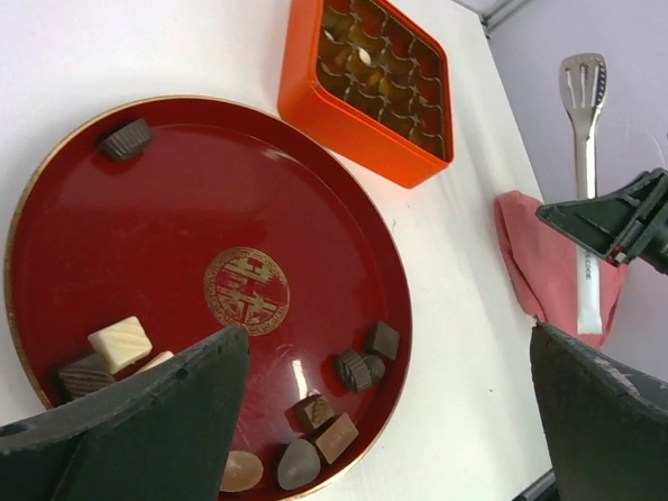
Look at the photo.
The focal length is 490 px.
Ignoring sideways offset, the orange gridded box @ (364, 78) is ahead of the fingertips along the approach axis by 39.3 centimetres.
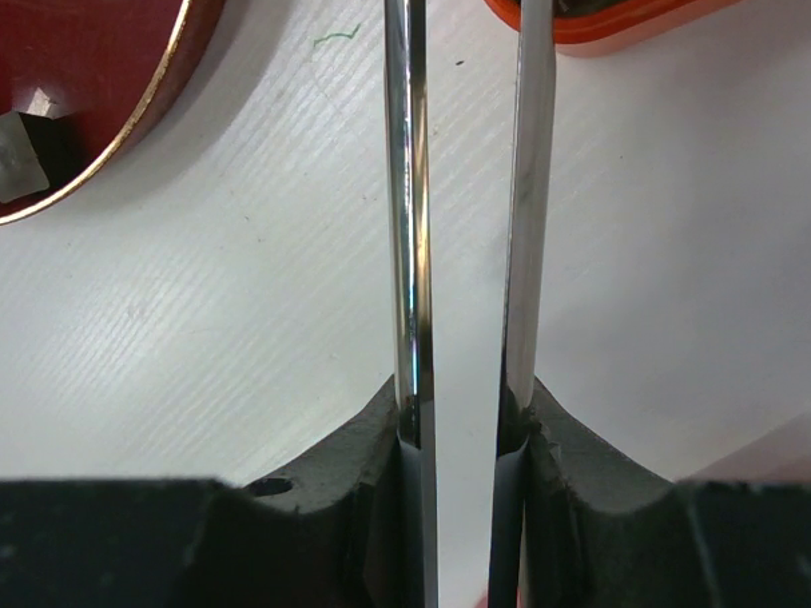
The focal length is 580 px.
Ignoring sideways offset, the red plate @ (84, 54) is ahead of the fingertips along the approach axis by 11.4 centimetres.
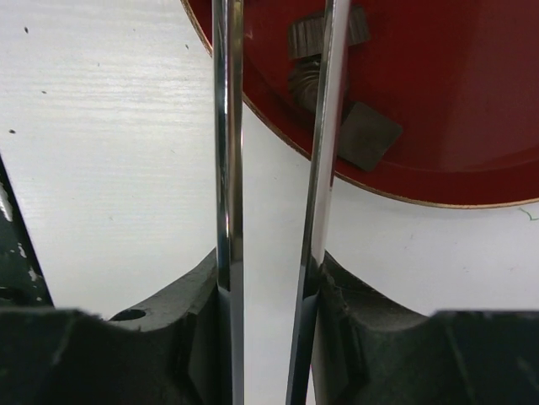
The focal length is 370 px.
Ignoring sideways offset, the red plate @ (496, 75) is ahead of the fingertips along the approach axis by 8.1 centimetres.
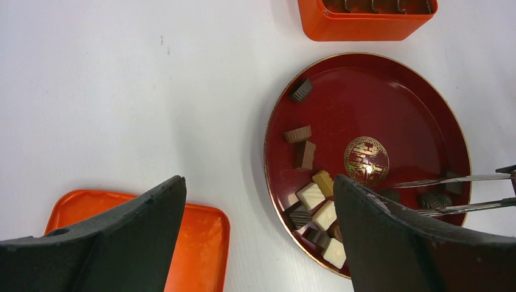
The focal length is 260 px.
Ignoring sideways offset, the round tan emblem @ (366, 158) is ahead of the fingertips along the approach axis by 13.6 centimetres.
